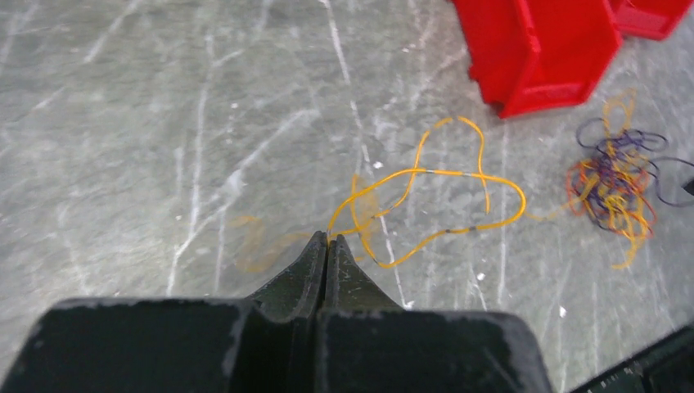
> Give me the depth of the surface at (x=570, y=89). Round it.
35 cm
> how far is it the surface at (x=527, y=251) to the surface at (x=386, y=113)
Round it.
20 cm
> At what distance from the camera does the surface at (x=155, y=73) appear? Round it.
26 cm
